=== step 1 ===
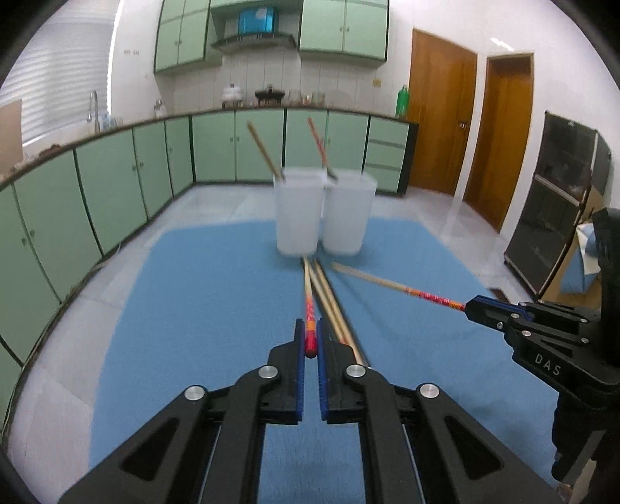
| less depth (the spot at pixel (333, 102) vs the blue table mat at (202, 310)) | the blue table mat at (202, 310) |
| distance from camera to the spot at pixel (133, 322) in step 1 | 24.1 centimeters |
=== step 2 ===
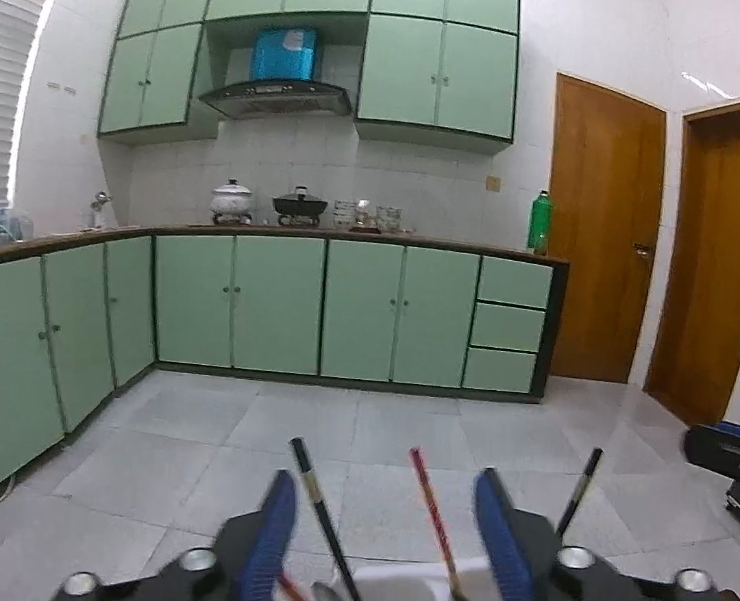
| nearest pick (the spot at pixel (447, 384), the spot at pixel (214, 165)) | the spot at pixel (447, 384) |
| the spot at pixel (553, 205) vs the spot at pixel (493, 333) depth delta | 35.7 centimeters |
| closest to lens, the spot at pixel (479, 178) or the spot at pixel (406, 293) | the spot at pixel (406, 293) |
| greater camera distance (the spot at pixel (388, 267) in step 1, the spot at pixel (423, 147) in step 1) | the spot at pixel (423, 147) in step 1 |
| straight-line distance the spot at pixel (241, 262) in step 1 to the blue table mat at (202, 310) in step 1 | 10.7 centimeters |
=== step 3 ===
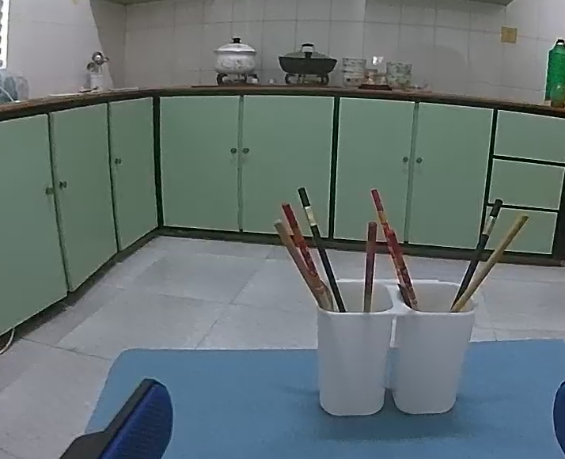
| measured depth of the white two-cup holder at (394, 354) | 43.7 centimeters |
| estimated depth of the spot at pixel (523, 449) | 38.4 centimeters |
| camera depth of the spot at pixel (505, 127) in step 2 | 186.9 centimeters |
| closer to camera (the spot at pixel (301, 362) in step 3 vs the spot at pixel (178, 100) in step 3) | the spot at pixel (301, 362) in step 3 |
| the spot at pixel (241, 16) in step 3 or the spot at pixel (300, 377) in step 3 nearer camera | the spot at pixel (300, 377) in step 3 |
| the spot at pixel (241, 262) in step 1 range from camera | 35.8 centimeters |
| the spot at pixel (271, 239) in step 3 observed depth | 240.2 centimeters |
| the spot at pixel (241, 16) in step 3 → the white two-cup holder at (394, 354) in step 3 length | 256.2 centimeters |
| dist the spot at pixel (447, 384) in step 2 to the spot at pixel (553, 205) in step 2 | 127.8 centimeters |
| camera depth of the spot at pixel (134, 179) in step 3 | 222.6 centimeters |
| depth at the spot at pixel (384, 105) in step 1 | 200.3 centimeters |
